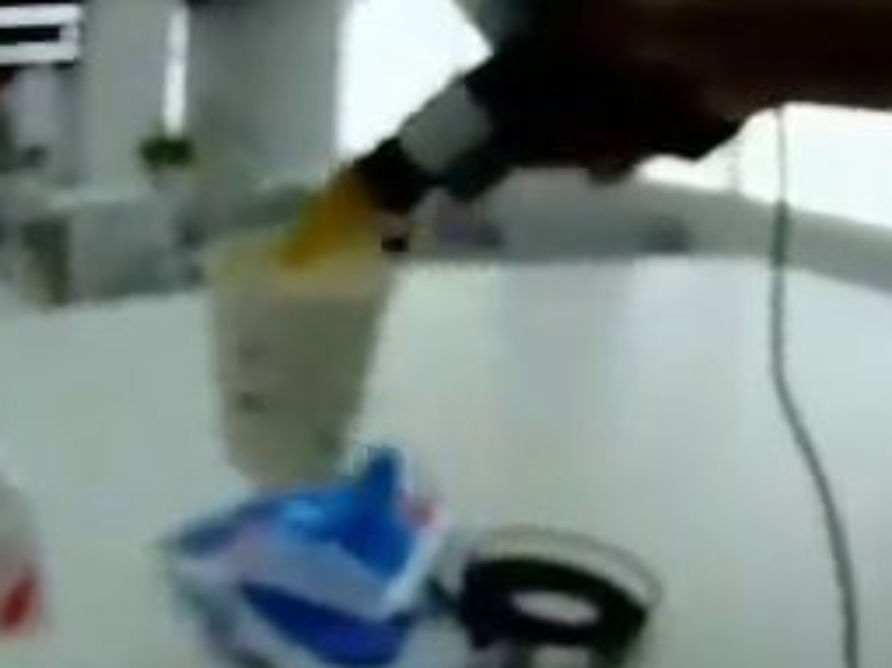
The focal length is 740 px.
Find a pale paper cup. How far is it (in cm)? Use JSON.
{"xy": [295, 327], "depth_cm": 24.5}
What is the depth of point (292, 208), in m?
3.230
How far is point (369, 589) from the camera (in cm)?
38.0
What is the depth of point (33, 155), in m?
4.999
